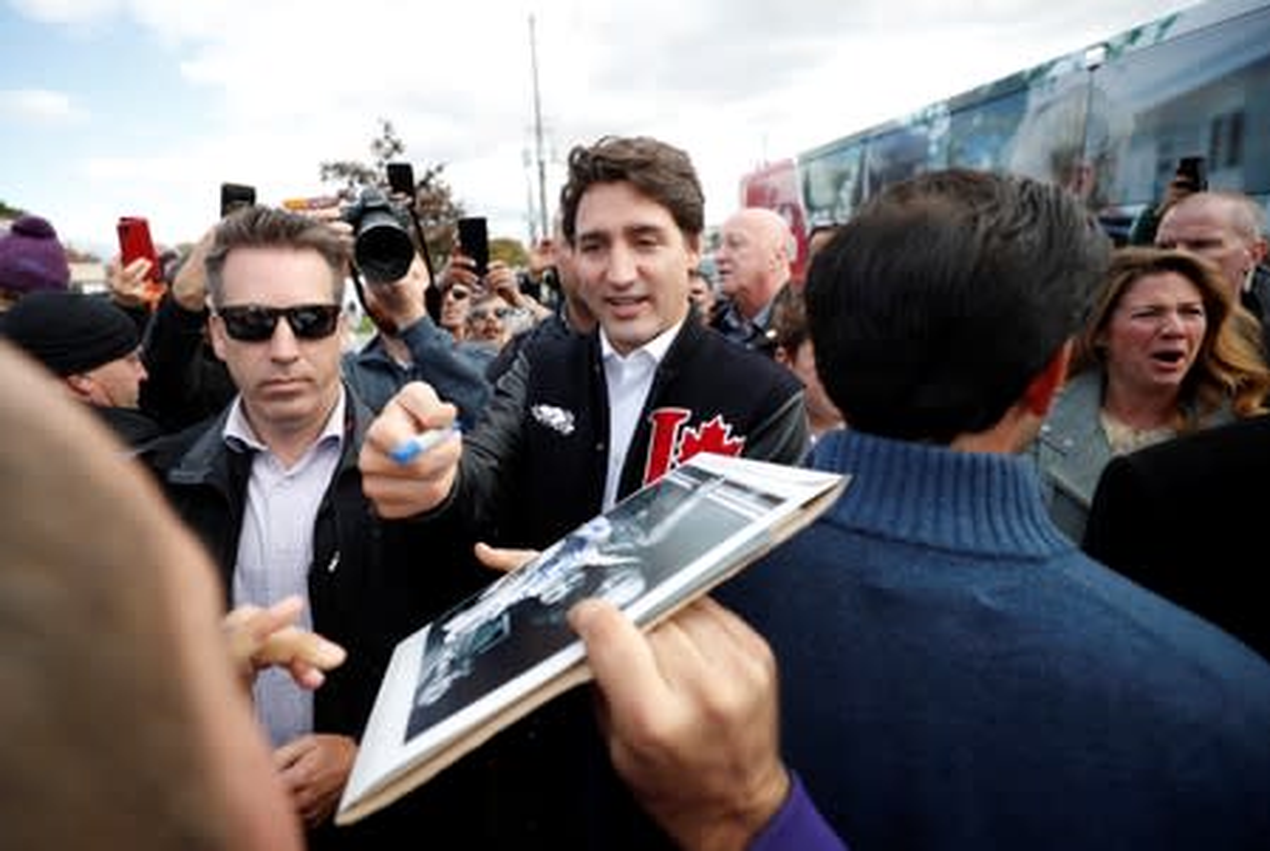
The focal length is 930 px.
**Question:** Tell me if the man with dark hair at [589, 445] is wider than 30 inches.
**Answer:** No.

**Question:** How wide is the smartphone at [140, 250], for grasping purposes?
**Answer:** 2.4 inches.

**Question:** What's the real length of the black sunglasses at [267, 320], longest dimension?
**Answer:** 5.2 inches.

